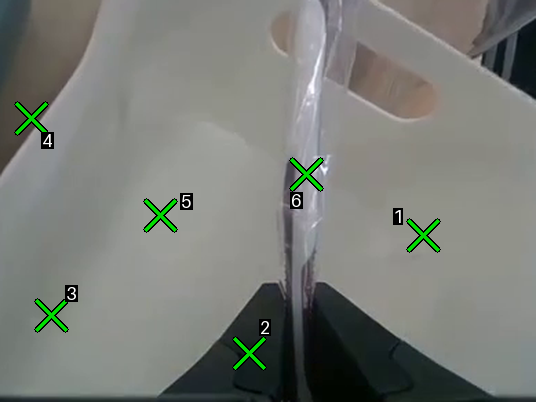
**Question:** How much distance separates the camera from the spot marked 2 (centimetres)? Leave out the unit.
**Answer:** 6.8

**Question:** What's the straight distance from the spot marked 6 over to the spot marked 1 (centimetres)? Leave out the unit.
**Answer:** 10.6

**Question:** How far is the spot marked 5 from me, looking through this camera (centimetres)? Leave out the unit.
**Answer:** 16.4

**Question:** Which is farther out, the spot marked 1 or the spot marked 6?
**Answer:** spot marked 1

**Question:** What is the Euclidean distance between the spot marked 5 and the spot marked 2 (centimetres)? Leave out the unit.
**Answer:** 10.4

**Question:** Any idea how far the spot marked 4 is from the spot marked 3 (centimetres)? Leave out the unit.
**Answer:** 7.2

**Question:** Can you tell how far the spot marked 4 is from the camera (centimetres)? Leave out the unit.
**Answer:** 16.2

